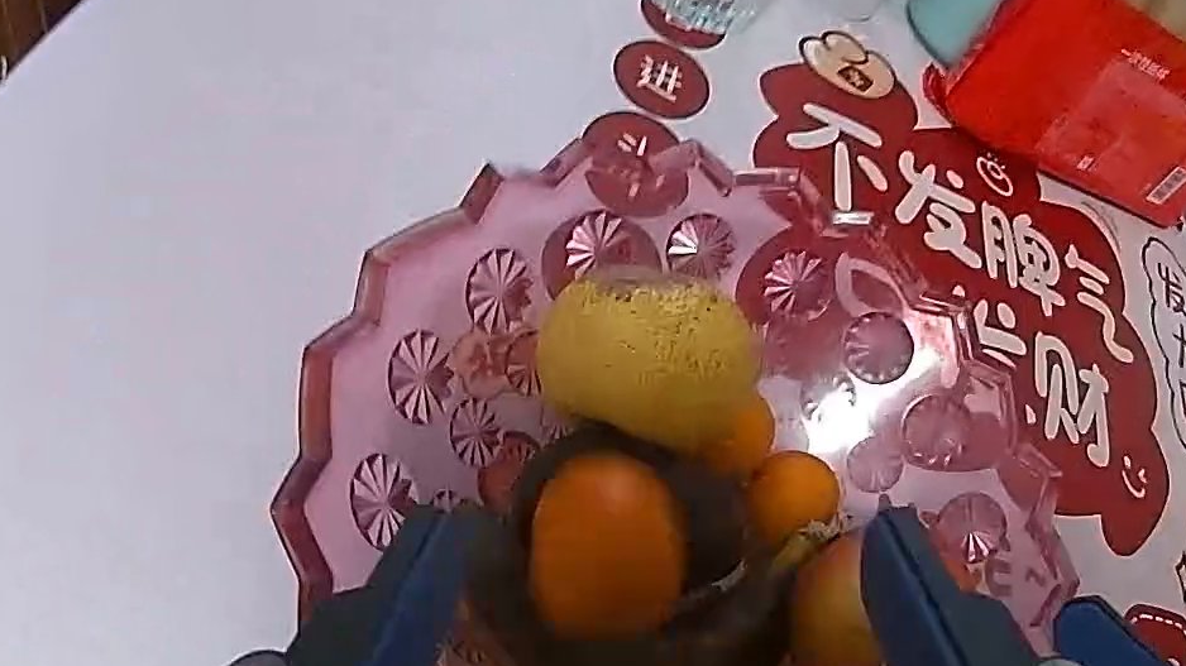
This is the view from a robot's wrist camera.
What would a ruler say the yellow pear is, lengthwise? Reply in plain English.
Judging from the image, the yellow pear is about 7.0 cm long.
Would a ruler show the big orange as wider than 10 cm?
No.
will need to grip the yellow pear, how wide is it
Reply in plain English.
In reality, the yellow pear is 5.0 cm wide.
